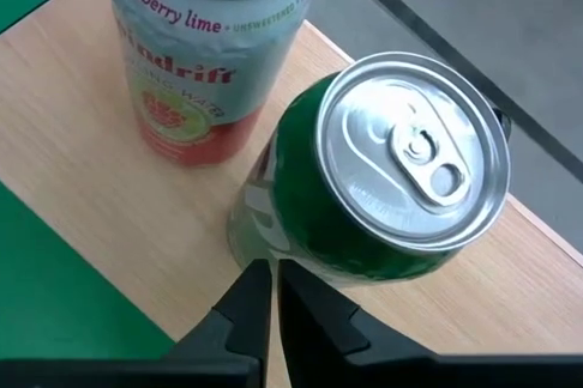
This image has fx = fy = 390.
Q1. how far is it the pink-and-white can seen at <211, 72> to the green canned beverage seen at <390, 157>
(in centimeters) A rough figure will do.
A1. 6 cm

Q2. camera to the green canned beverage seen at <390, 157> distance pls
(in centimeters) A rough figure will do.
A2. 10 cm

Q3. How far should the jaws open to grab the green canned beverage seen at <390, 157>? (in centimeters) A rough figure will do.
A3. 7 cm

